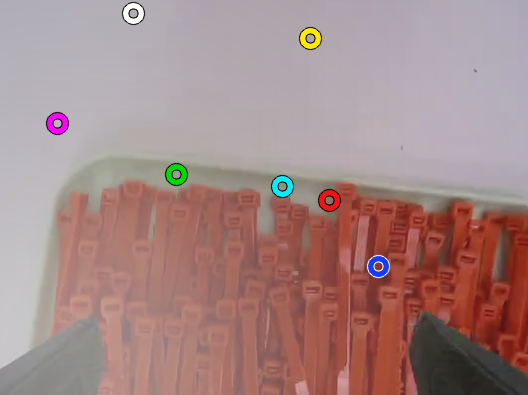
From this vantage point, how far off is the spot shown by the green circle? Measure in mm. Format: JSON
{"value_mm": 194}

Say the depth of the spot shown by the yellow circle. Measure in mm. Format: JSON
{"value_mm": 214}

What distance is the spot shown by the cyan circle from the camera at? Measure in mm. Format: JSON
{"value_mm": 197}

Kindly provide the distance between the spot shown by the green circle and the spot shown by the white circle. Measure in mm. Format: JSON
{"value_mm": 94}

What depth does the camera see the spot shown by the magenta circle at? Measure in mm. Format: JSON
{"value_mm": 198}

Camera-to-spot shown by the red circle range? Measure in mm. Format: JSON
{"value_mm": 197}

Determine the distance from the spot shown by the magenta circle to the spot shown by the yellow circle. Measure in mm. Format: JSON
{"value_mm": 143}

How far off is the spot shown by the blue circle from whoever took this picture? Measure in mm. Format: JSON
{"value_mm": 192}

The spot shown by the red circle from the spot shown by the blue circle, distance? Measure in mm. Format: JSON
{"value_mm": 40}

